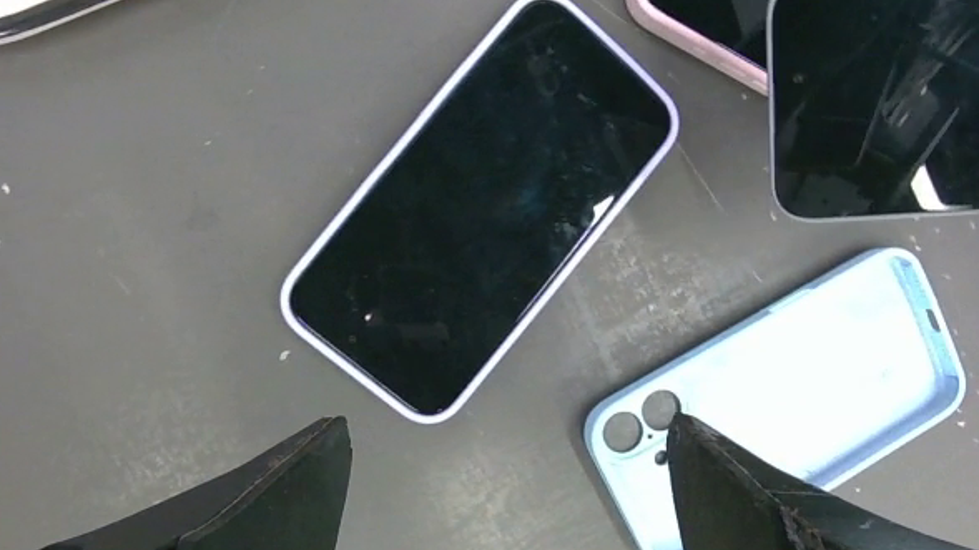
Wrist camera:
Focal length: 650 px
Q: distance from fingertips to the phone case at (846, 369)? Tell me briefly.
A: Around 7.2 in to the phone case at (846, 369).
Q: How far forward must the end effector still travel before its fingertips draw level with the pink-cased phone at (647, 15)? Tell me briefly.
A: Still 6.5 in.
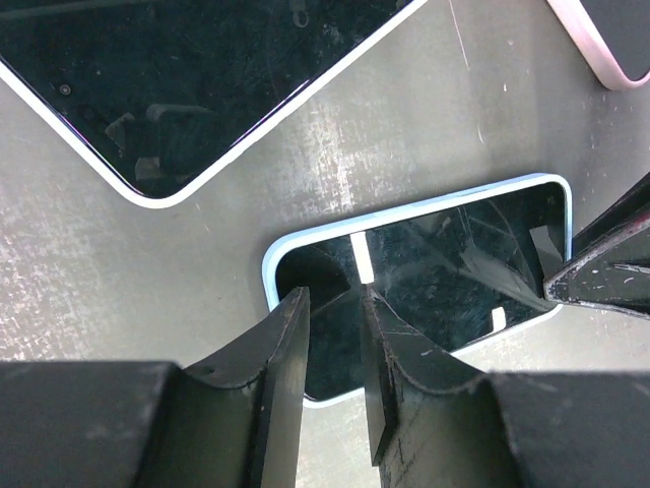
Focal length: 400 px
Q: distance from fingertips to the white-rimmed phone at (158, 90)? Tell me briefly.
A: Around 3.5 in to the white-rimmed phone at (158, 90).
